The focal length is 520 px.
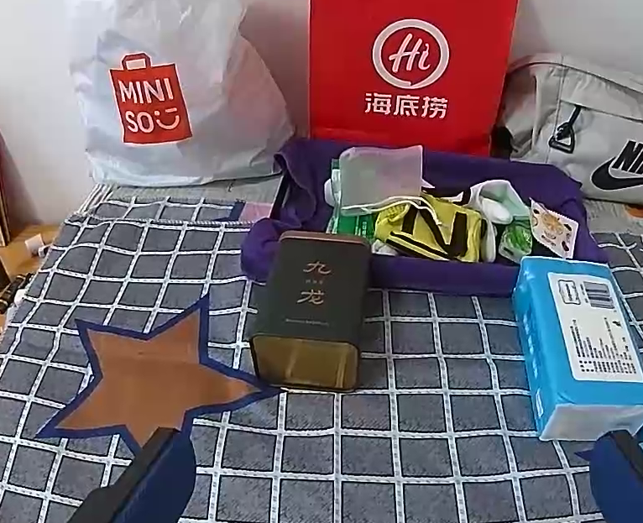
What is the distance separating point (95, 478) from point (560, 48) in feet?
2.409

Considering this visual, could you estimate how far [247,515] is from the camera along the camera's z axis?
314 millimetres

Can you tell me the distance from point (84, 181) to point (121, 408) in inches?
21.69

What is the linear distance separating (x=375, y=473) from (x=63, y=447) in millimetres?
239

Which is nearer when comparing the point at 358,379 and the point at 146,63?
the point at 358,379

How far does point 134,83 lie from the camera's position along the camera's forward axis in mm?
488

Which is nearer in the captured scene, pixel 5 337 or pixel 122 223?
pixel 5 337

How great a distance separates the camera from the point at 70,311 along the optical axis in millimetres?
447

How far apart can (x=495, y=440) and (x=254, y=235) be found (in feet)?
0.895

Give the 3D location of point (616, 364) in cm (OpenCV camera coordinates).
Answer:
(22.0, 7.7, 33.8)

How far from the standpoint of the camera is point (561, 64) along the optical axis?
536mm

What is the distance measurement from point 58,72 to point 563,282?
0.735 m

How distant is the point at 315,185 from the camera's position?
0.588 meters

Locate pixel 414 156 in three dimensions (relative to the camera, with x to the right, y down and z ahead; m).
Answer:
(0.095, -0.110, 0.525)

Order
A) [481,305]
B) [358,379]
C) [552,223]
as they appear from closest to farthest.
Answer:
[358,379], [481,305], [552,223]

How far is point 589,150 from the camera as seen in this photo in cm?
56.8

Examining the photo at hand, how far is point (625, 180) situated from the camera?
57.3 cm

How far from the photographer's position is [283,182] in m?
0.556

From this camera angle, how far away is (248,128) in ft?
1.818

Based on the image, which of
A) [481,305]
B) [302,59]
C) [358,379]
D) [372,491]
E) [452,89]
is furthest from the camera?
[302,59]

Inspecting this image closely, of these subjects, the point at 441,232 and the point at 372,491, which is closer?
the point at 372,491

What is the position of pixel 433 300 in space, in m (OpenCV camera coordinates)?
(0.103, 0.035, 0.467)

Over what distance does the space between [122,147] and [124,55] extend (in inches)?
4.63
